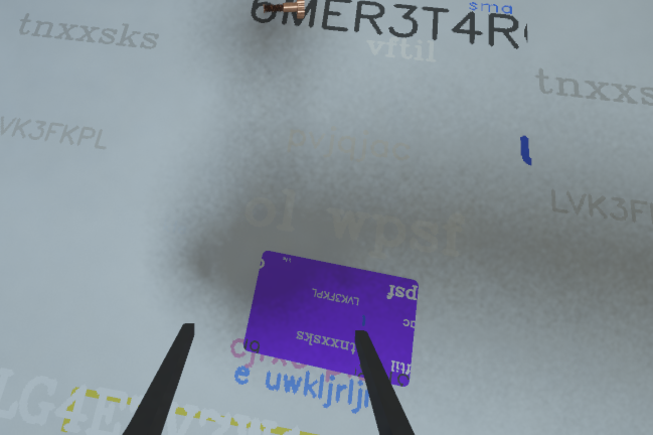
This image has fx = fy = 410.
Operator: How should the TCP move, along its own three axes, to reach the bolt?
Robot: 0.6 centimeters right, 15.9 centimeters up, 12.9 centimeters forward
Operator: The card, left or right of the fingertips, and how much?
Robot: 2.9 centimeters right
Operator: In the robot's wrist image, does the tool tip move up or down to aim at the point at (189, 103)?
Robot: up
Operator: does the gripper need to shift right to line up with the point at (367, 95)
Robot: yep
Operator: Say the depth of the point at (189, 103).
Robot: about 26.3 centimeters
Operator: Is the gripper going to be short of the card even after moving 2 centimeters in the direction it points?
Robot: yep
